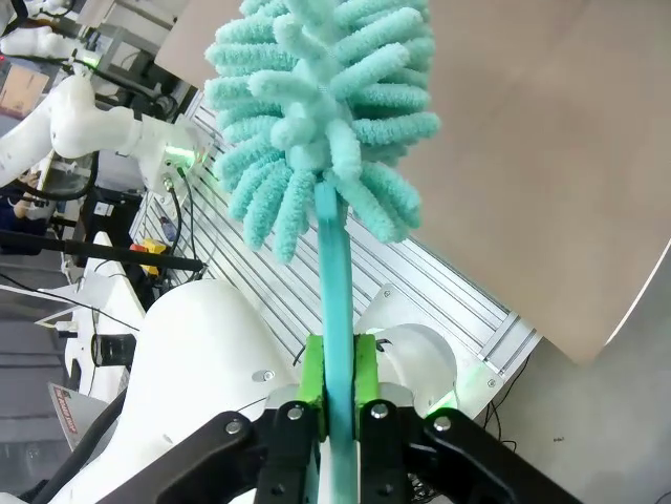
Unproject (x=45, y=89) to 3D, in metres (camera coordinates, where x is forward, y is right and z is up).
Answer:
(2.202, -2.360, 1.370)

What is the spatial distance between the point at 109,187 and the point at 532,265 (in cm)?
233.1

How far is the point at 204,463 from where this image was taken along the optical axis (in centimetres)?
8.4

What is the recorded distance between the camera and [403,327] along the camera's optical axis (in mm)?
543

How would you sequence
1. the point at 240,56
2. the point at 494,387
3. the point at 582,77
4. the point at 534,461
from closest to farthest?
the point at 240,56, the point at 582,77, the point at 494,387, the point at 534,461

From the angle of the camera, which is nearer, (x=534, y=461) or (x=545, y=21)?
(x=545, y=21)

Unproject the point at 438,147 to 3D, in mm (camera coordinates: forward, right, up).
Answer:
(430, 123, 133)

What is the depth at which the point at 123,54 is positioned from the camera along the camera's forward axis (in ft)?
7.58

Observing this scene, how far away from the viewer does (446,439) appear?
0.283 ft

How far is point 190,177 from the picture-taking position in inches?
35.87

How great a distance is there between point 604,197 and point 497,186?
12.2cm

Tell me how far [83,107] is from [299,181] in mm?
816

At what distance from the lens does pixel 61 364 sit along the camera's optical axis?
291.8cm

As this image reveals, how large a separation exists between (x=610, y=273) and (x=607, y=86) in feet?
0.70

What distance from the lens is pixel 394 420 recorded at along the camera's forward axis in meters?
0.10

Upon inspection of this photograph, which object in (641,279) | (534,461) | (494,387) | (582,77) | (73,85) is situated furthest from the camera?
(534,461)

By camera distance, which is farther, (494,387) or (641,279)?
(494,387)

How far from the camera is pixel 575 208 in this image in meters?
0.34

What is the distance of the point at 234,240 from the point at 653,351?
3.943 feet

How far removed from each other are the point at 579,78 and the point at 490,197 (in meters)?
0.19

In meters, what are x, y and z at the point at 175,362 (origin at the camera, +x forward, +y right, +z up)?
(0.245, -0.114, -0.074)

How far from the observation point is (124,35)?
170.1 cm

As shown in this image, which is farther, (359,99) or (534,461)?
(534,461)
